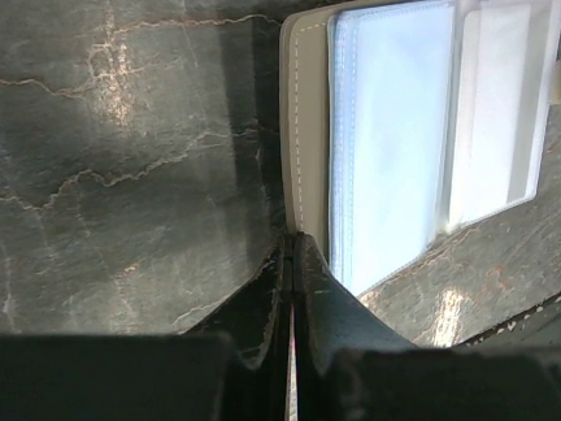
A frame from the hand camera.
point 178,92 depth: 13.3cm
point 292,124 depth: 15.0cm
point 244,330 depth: 8.3cm
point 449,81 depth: 17.8cm
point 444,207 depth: 20.5cm
